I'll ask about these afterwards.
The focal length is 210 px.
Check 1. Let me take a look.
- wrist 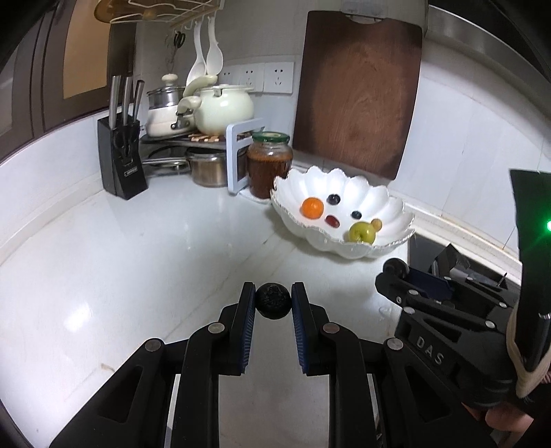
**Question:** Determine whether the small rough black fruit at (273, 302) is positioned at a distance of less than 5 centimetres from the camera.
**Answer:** nope

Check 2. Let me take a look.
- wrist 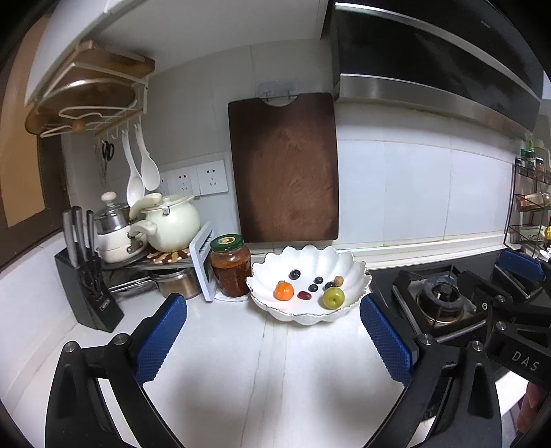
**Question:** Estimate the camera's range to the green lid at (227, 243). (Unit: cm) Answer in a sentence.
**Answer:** It's about 49.3 centimetres away.

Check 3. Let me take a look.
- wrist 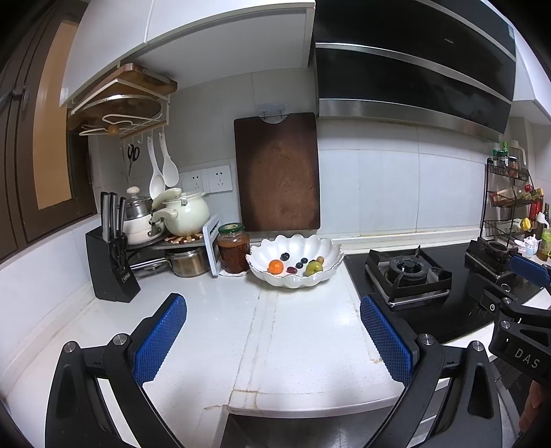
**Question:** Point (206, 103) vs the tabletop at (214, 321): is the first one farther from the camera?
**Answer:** yep

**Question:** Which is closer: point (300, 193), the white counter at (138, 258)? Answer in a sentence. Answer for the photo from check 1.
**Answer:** The white counter at (138, 258) is closer to the camera.

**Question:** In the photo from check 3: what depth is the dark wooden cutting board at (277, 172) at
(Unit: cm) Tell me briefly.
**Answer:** About 67.1 centimetres from the camera.

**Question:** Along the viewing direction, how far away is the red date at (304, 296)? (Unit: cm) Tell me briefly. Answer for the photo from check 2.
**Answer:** Roughly 47.8 centimetres from the viewpoint.

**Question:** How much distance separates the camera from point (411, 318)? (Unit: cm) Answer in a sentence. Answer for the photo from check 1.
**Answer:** The camera is 8.8 centimetres from point (411, 318).

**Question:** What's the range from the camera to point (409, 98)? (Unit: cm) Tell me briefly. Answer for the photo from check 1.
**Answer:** Roughly 30.3 centimetres from the viewpoint.

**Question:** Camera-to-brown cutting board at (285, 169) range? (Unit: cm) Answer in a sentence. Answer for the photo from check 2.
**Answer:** It's roughly 51.6 centimetres from the lens.

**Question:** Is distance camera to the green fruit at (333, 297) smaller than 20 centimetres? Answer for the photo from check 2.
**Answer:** nope

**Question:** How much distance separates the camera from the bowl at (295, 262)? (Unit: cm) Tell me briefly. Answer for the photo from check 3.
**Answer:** Roughly 68.7 centimetres.

